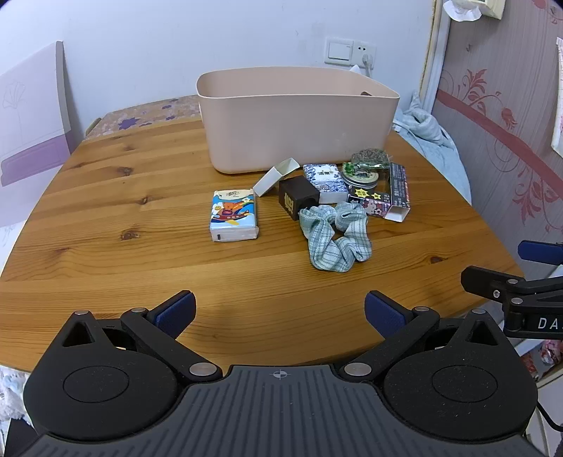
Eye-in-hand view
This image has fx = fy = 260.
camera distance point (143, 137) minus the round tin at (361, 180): 5.2 inches
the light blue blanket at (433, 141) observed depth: 25.0 inches
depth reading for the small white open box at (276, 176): 11.3 inches
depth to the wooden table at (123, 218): 11.6 inches
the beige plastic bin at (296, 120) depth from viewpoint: 11.9 inches
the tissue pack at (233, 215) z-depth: 10.6 inches
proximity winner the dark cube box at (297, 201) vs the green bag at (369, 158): the dark cube box
